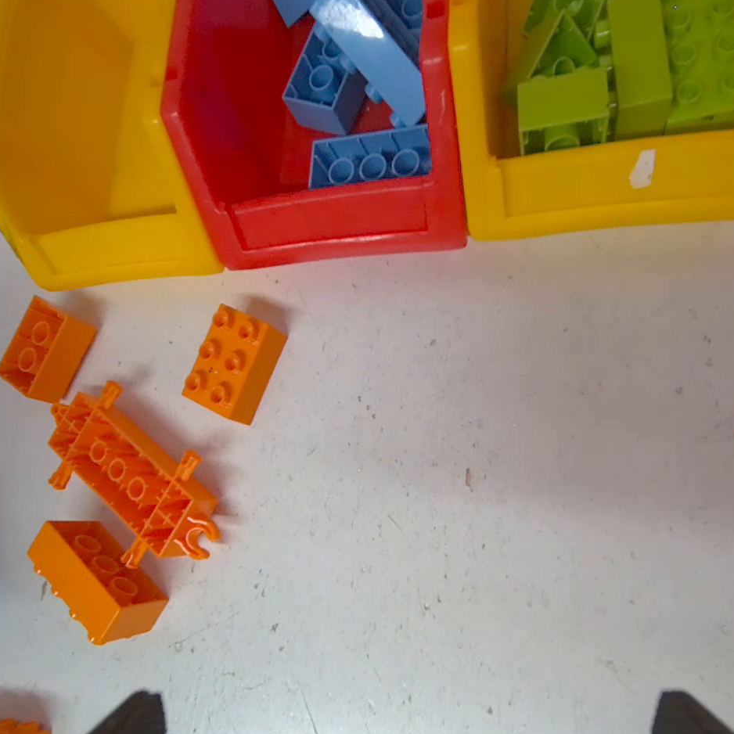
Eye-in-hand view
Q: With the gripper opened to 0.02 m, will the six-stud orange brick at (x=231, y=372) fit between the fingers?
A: No
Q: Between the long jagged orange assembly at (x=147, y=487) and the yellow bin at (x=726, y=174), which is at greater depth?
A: long jagged orange assembly
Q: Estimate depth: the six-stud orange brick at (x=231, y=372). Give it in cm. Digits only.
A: 25.4
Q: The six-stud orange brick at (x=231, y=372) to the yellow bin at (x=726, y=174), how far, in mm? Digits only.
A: 217
